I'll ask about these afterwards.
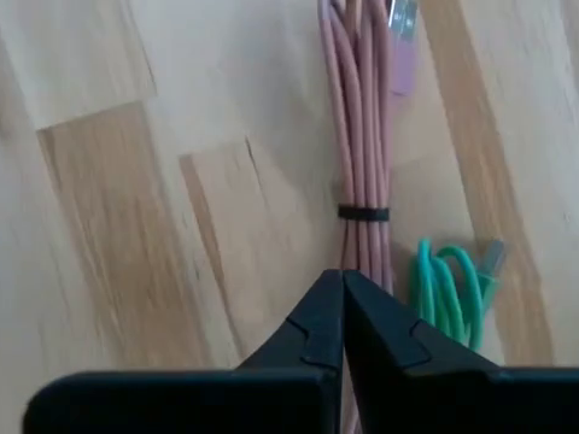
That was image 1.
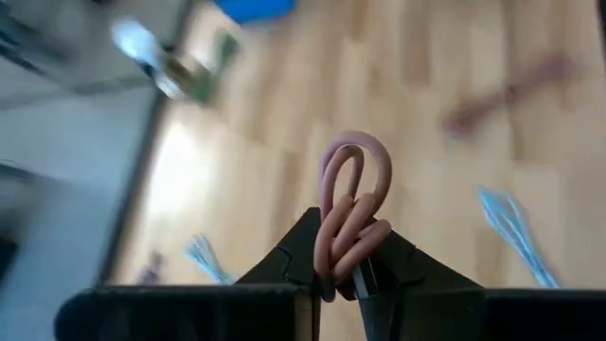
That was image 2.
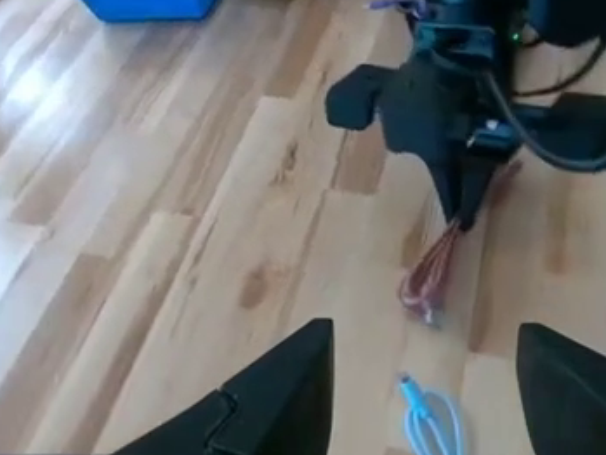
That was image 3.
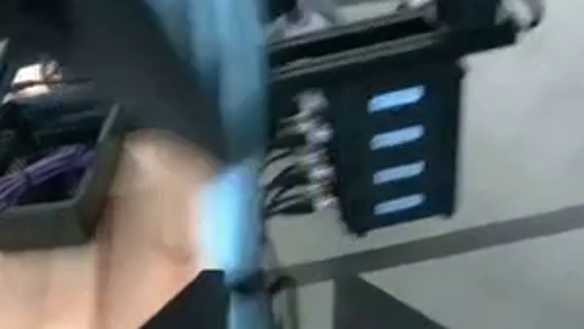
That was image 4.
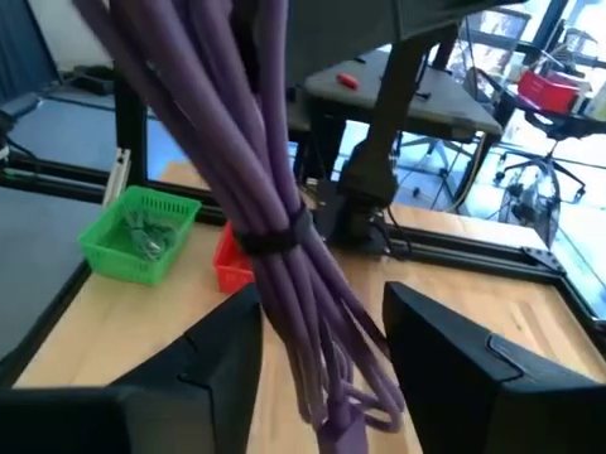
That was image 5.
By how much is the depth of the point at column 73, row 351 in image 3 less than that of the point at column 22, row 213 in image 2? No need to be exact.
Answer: 205 cm.
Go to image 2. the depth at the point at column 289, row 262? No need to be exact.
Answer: 7 cm.
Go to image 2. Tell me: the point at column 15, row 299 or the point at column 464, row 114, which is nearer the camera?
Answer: The point at column 464, row 114.
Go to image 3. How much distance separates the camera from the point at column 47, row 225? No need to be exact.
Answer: 50 cm.
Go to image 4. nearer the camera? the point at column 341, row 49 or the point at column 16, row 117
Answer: The point at column 16, row 117.
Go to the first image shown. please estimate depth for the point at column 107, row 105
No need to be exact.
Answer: 14 cm.
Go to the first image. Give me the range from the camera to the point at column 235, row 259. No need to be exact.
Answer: 14 cm.
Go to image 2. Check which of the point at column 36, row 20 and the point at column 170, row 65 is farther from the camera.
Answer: The point at column 36, row 20.
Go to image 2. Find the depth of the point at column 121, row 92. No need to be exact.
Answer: 244 cm.
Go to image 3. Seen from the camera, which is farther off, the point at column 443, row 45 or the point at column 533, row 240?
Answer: The point at column 533, row 240.
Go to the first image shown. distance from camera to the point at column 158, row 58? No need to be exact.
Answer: 13 cm.
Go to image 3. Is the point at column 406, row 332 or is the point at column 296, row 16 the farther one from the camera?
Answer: The point at column 296, row 16.
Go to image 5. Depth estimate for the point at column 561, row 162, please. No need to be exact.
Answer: 369 cm.
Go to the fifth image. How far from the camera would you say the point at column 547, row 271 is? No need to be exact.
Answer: 72 cm.
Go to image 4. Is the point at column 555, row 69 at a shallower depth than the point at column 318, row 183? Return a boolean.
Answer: False
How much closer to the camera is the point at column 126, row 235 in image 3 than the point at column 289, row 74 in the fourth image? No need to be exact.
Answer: 12 cm.
